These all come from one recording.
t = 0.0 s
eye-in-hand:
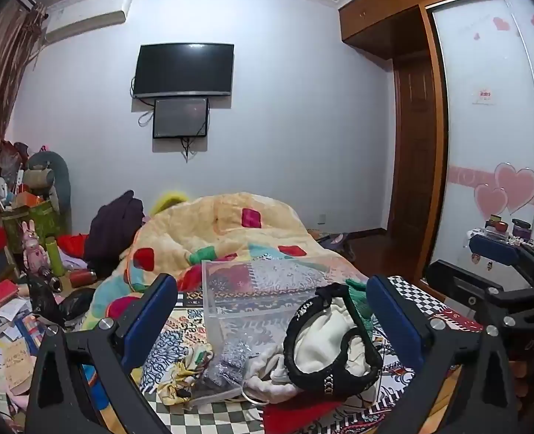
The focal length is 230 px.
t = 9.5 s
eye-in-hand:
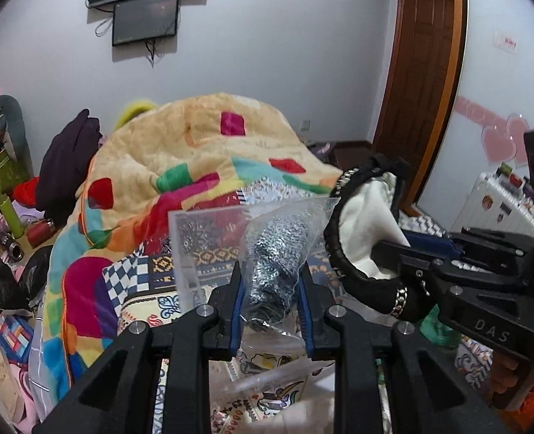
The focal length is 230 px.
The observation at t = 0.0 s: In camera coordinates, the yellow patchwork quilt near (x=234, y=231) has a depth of 85.3 centimeters.
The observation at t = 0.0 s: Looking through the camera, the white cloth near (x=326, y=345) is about 18.4 centimeters away.
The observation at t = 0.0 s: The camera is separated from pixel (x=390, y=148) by 213.9 centimeters.
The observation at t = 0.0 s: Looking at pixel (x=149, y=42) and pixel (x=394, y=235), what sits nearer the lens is pixel (x=149, y=42).
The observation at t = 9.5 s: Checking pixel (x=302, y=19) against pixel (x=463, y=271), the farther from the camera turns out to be pixel (x=302, y=19).
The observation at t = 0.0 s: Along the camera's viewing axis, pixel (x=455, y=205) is 100.8 centimeters out.
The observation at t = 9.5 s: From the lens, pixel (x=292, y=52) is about 133.9 centimeters away.
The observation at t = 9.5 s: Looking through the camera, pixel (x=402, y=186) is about 16.0 centimeters away.
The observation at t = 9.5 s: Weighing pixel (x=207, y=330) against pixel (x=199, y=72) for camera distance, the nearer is pixel (x=207, y=330).
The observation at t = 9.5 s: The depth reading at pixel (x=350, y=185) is 15.2 centimeters.
